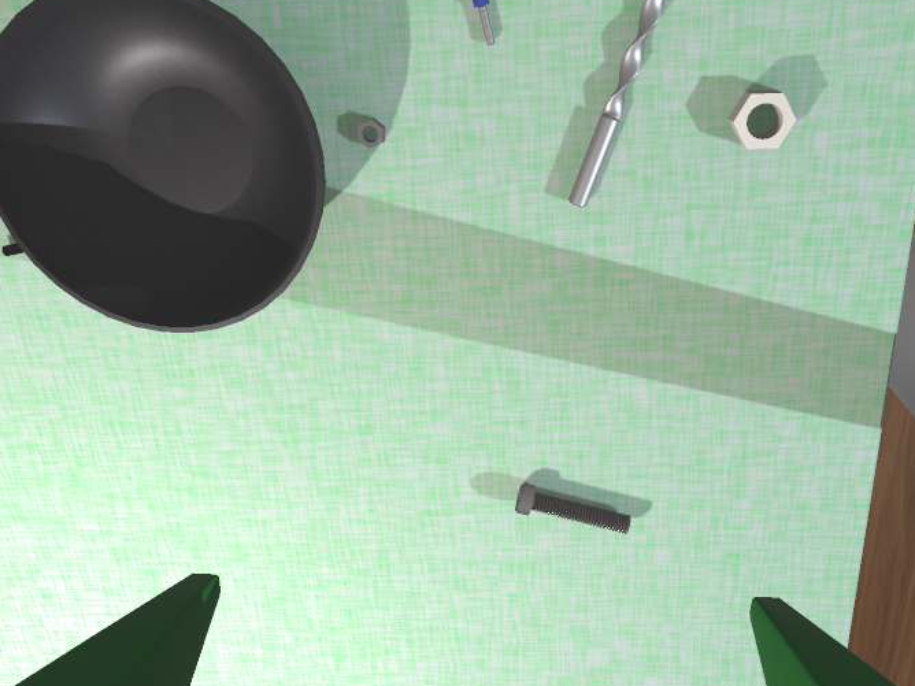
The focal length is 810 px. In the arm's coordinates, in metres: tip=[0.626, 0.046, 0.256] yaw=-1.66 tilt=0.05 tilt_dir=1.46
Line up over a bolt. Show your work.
Bolt: pixel (570, 510)
Spot straight below the gripper: (532, 210)
Error right in the picture ≈ 0.033 m
Error up in the picture ≈ -0.177 m
Picture right, in the arm's axes = (cos(yaw), sin(yaw)) = (cos(-1.66), sin(-1.66)) = (-0.089, -0.996)
Picture up, in the arm's axes = (-sin(yaw), cos(yaw)) = (0.996, -0.089)
Move = error right × picture right + error up × picture up = 0.033 × (-0.089, -0.996) + (-0.177) × (0.996, -0.089) = (-0.179, -0.017) m
New position = tip + move = (0.626, 0.046) + (-0.179, -0.017) = (0.447, 0.029) m
Distance to move = √((-0.179)² + (-0.017)²) = 0.180 m
Lined up before moving (within 0.02 m)? 0.180 ≥ 0.02, so no
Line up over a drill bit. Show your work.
Drill bit: pixel (615, 104)
Spot straight below the gripper: (532, 210)
Error right in the picture ≈ 0.038 m
Error up in the picture ≈ 0.057 m
Picture right, in the arm's axes = (cos(yaw), sin(yaw)) = (cos(-1.66), sin(-1.66)) = (-0.089, -0.996)
Picture up, in the arm's axes = (-sin(yaw), cos(yaw)) = (0.996, -0.089)
Move = error right × picture right + error up × picture up = 0.038 × (-0.089, -0.996) + 0.057 × (0.996, -0.089) = (0.053, -0.043) m
New position = tip + move = (0.626, 0.046) + (0.053, -0.043) = (0.679, 0.003) m
Distance to move = √(0.053² + (-0.043)²) = 0.068 m
Lined up before moving (within 0.02 m)? 0.068 ≥ 0.02, so no
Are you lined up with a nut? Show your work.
Nut: pixel (365, 138)
Spot straight below the gripper: (532, 210)
Error right in the picture ≈ -0.086 m
Error up in the picture ≈ 0.034 m
Picture right, in the arm's axes = (cos(yaw), sin(yaw)) = (cos(-1.66), sin(-1.66)) = (-0.089, -0.996)
Picture up, in the arm's axes = (-sin(yaw), cos(yaw)) = (0.996, -0.089)
Move = error right × picture right + error up × picture up = -0.086 × (-0.089, -0.996) + 0.034 × (0.996, -0.089) = (0.042, 0.083) m
New position = tip + move = (0.626, 0.046) + (0.042, 0.083) = (0.668, 0.129) m
Distance to move = √(0.042² + 0.083²) = 0.093 m
Lined up (within 0.02 m)? 0.093 ≥ 0.02, so no
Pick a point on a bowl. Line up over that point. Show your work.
Bowl: pixel (155, 155)
Spot straight below the gripper: (532, 210)
Error right in the picture ≈ -0.199 m
Error up in the picture ≈ 0.020 m
Picture right, in the arm's axes = (cos(yaw), sin(yaw)) = (cos(-1.66), sin(-1.66)) = (-0.089, -0.996)
Picture up, in the arm's axes = (-sin(yaw), cos(yaw)) = (0.996, -0.089)
Move = error right × picture right + error up × picture up = -0.199 × (-0.089, -0.996) + 0.020 × (0.996, -0.089) = (0.038, 0.196) m
New position = tip + move = (0.626, 0.046) + (0.038, 0.196) = (0.664, 0.242) m
Distance to move = √(0.038² + 0.196²) = 0.200 m
Lined up before moving (within 0.02 m)? 0.200 ≥ 0.02, so no
